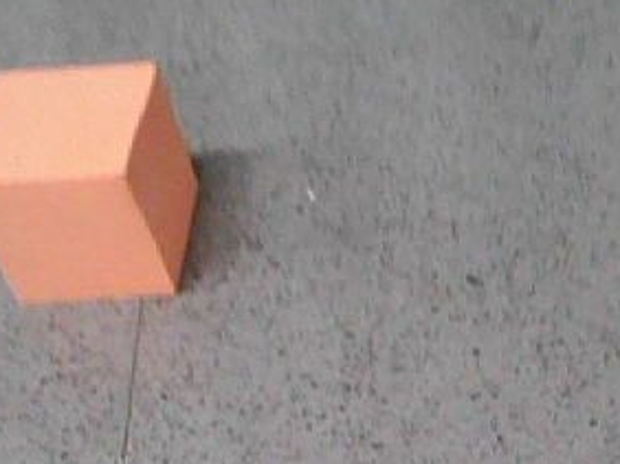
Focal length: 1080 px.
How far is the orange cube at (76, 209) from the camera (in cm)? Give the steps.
True size ≈ 8.4 cm
Opposite edges: (67, 67), (83, 297)
Size in pixels = √((83 - 67)² + (297 - 67)²) = 231 px
Distance from the camera = focal length × true size / size in pixels = 1080 × 8.4 / 231 = 39.3 cm
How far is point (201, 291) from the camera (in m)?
0.405
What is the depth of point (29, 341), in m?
0.397
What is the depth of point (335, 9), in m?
0.506
